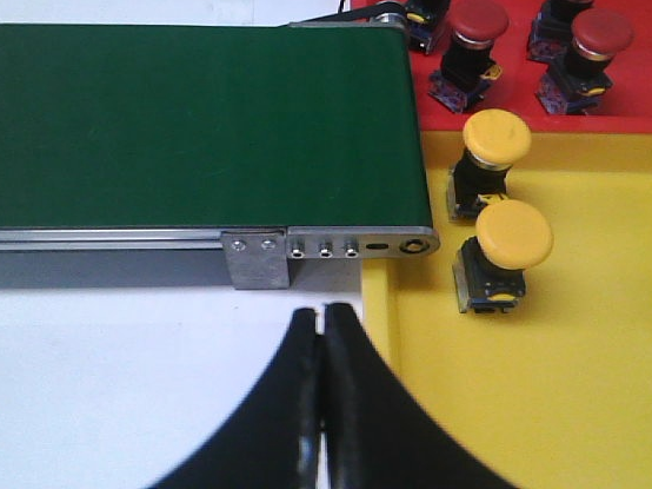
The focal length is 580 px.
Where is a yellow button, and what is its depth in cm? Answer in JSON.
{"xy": [514, 235], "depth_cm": 28.7}
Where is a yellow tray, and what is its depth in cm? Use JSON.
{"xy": [572, 389], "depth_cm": 32.2}
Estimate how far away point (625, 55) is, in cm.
46.8
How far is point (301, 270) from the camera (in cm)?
36.1
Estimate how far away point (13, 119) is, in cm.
32.8
